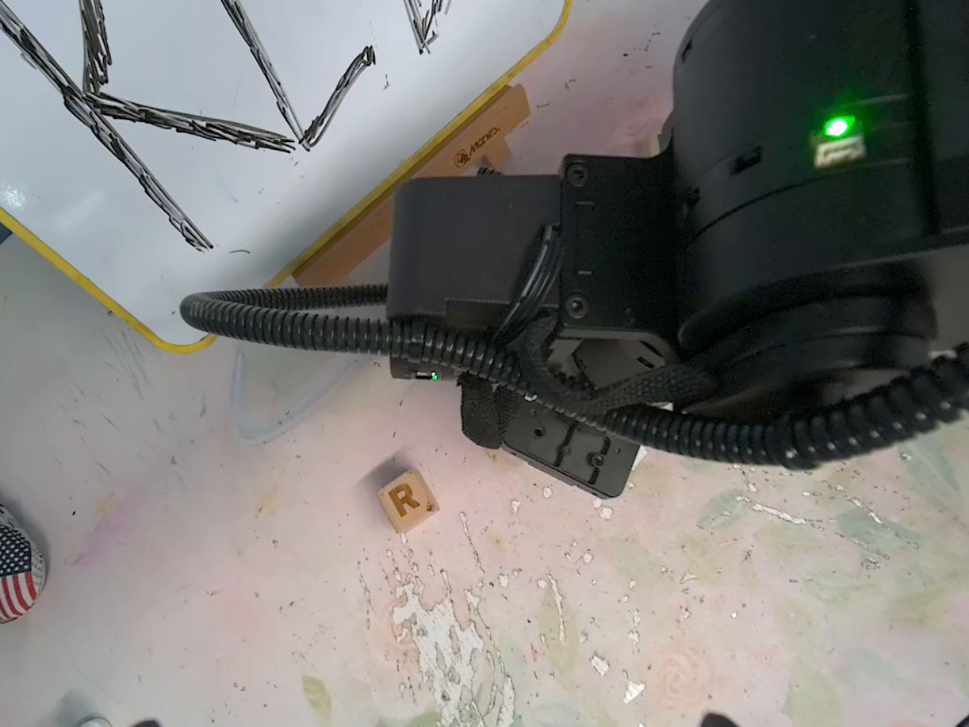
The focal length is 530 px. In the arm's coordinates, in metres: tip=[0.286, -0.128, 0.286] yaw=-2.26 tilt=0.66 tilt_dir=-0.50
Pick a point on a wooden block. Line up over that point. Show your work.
Wooden block: at (407, 499)
Spot straight below the gripper: (489, 576)
Gap right in the image ≈ -0.051 m
Gap up in the image ≈ 0.048 m
Image right, in the arm's axes = (cos(yaw), sin(yaw)) = (cos(-2.26), sin(-2.26)) = (-0.636, -0.772)
Image up, in the arm's axes = (-sin(yaw), cos(yaw)) = (0.772, -0.636)
Move = gap right × image right + gap up × image up = -0.051 × (-0.636, -0.772) + 0.048 × (0.772, -0.636) = (0.069, 0.009) m
Goal = tip + move = (0.286, -0.128) + (0.069, 0.009) = (0.355, -0.119) m
Distance to move = √(0.069² + 0.009²) = 0.070 m
Lined up already (within 0.02 m)? 0.070 ≥ 0.02, so no
